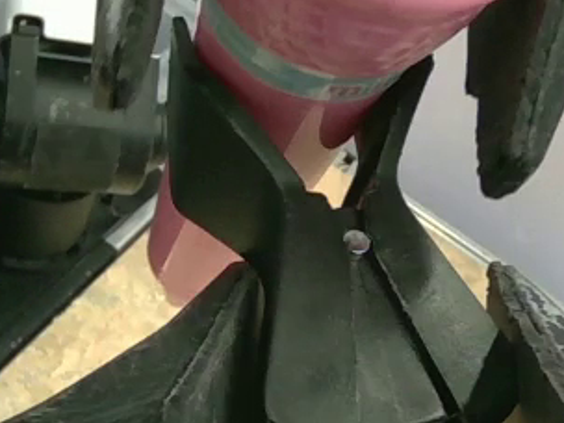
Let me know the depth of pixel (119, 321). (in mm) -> 475 mm
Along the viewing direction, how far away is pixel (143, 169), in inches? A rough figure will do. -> 16 in
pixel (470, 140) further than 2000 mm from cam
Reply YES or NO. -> NO
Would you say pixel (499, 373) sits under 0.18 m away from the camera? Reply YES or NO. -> YES
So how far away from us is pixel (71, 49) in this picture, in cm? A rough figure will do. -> 37 cm
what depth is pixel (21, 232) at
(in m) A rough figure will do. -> 0.44 m
